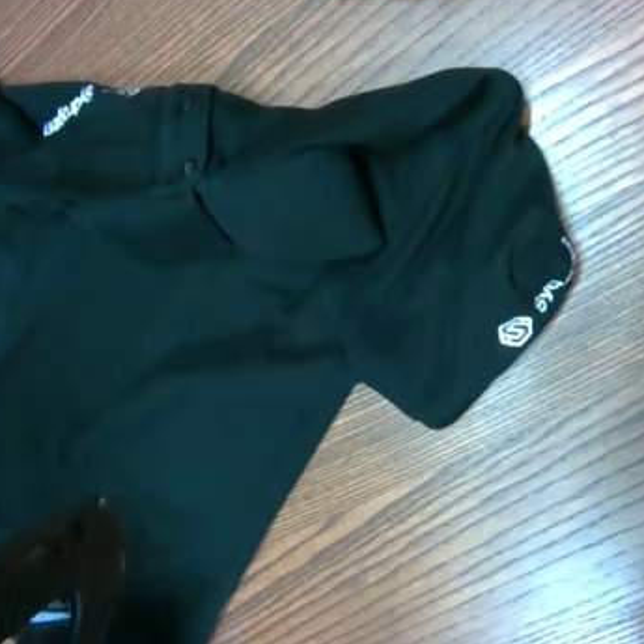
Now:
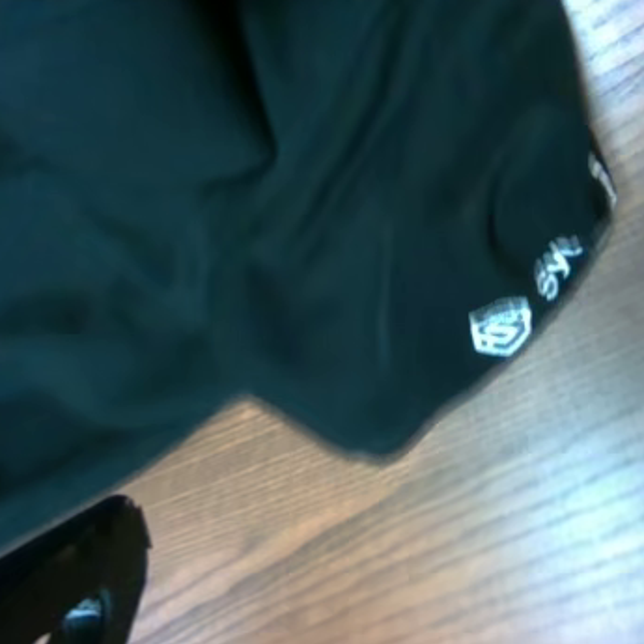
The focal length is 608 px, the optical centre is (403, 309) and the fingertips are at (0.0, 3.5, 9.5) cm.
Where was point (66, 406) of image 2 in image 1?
[224, 401]
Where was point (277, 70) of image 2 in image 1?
[391, 196]
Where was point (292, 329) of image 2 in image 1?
[386, 345]
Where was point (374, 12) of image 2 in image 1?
[445, 163]
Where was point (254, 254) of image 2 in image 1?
[369, 297]
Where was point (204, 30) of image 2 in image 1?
[356, 178]
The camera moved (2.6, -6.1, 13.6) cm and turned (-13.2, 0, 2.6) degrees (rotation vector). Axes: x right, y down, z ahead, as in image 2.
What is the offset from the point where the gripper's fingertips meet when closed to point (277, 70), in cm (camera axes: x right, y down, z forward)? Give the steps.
Same point in image 1: (391, 196)
Lens distortion: small
Corrected for the turn = (391, 196) rotated by (13.2, 0, -2.6) degrees = (381, 43)
Parallax in x = 381 - 277 = 104 px
Pixels from centre = 381 - 403 = -22 px
Depth = (focal length * move right - pixels from centre * move ahead) / parallax = (608 * 2.6 - (-22) * 13.6) / 104 = (1580.8 - (-299.2)) / 104 = 1880 / 104 = 18.1 cm
Right of the camera = (x - centre x) * depth / focal length = (277 - 403) * 18.1 / 608 = -3.8 cm
Down from the camera = (y - centre y) * depth / focal length = (70 - 309) * 18.1 / 608 = -7.1 cm
From the fingertips = (right, down, depth) - fingertips = (-3.8, -7.1, 18.1) - (0.0, 3.5, 9.5) = (-3.8, -10.6, 8.6) cm
Would the fingertips close on that exact spot? no
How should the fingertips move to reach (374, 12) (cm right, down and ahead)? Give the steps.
Same point in image 1: (445, 163)
Lens distortion: small
Corrected for the turn = (445, 163) rotated by (13.2, 0, -2.6) degrees = (438, 1)
Parallax in x = 438 - 374 = 64 px
Pixels from centre = 438 - 403 = 35 px
Depth = (focal length * move right - pixels from centre * move ahead) / parallax = (608 * 2.6 - 35 * 13.6) / 64 = (1580.8 - 476) / 64 = 1104.8 / 64 = 17.3 cm
Right of the camera = (x - centre x) * depth / focal length = (374 - 403) * 17.3 / 608 = -0.8 cm
Down from the camera = (y - centre y) * depth / focal length = (12 - 309) * 17.3 / 608 = -8.5 cm
From the fingertips = (right, down, depth) - fingertips = (-0.8, -8.5, 17.3) - (0.0, 3.5, 9.5) = (-0.8, -12.0, 7.8) cm
Would the fingertips close on that exact spot? no
